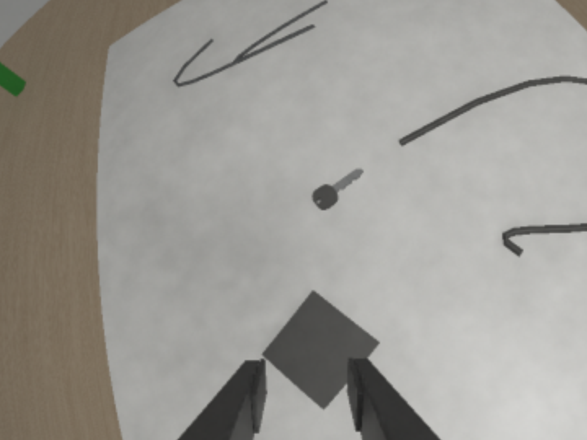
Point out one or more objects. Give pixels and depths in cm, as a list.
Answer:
- tile (318, 349): 23.8 cm
- key (331, 191): 27.7 cm

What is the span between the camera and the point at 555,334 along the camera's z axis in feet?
0.628

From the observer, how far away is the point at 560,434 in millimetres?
166

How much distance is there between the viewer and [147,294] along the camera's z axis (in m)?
0.303

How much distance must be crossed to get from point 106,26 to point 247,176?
2.561 meters

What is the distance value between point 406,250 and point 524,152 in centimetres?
12.4

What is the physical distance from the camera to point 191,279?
0.961 ft

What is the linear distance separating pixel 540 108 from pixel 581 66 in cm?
8.1

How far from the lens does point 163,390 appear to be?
10.47 inches

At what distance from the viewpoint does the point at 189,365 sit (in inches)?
10.49

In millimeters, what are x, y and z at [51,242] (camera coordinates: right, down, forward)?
(-1149, 88, 1470)

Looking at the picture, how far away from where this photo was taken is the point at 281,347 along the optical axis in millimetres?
247

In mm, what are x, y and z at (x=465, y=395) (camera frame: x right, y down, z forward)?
(112, 112, 199)

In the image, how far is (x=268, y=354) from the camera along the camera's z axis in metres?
0.248
